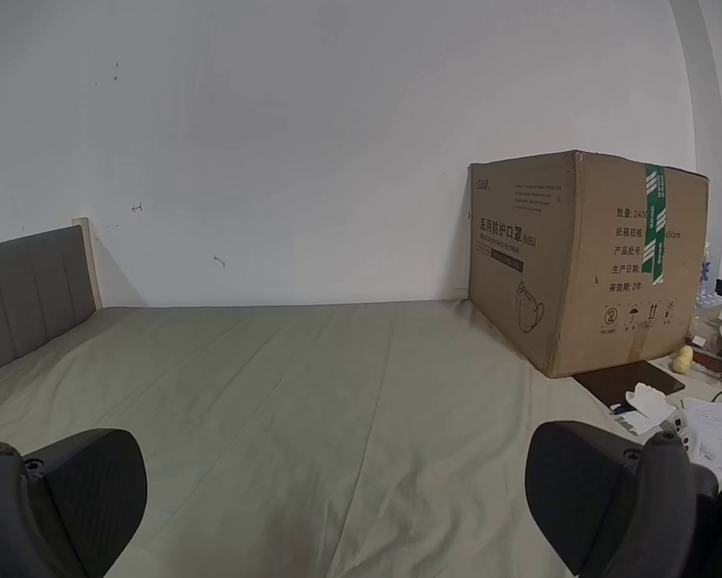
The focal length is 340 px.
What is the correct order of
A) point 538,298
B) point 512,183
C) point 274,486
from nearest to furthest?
point 274,486 < point 538,298 < point 512,183

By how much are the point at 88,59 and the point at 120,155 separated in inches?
19.41

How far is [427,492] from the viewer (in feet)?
1.383

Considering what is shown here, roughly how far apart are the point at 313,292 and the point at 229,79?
2.734 ft

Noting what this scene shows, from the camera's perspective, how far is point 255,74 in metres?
1.000

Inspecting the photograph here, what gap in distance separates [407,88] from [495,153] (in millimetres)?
396

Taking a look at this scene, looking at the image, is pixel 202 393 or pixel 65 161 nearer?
pixel 202 393

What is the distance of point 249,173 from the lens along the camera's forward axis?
1.102 metres

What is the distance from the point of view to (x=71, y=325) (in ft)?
3.179

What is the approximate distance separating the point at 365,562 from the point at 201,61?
1427 millimetres

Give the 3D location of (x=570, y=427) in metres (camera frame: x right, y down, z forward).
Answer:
(0.055, 0.037, 0.076)

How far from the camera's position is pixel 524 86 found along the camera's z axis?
1.058m

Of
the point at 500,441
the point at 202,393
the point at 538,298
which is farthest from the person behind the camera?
the point at 538,298

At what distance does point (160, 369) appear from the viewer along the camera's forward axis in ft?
2.381

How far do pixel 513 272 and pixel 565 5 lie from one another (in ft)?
3.959

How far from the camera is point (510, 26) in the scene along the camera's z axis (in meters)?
0.978

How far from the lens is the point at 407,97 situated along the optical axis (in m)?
1.061

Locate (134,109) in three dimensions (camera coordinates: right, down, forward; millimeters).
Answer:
(-850, -674, 986)

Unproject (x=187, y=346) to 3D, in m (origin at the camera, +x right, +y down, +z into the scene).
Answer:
(-0.476, 0.165, 0.860)

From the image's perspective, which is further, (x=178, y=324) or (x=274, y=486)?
(x=178, y=324)

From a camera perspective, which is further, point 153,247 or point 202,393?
point 153,247

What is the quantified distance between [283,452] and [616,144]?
164.4 centimetres

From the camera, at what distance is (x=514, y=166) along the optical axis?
832mm
